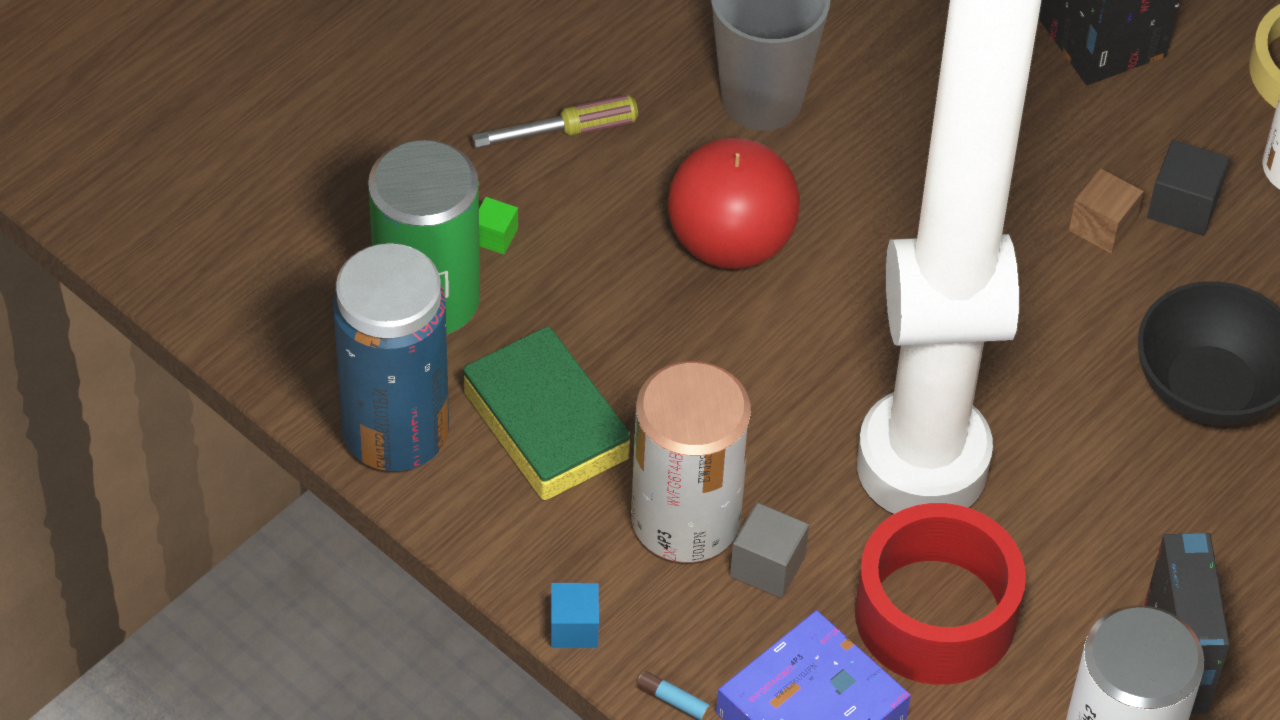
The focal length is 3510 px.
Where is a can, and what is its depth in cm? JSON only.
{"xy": [432, 216], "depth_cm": 209.3}
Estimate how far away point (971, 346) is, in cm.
200.7
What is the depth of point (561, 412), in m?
2.128
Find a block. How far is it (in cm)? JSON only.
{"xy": [1105, 210], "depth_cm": 222.4}
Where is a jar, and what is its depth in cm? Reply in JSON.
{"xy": [392, 357], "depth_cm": 202.9}
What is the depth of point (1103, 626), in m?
1.937
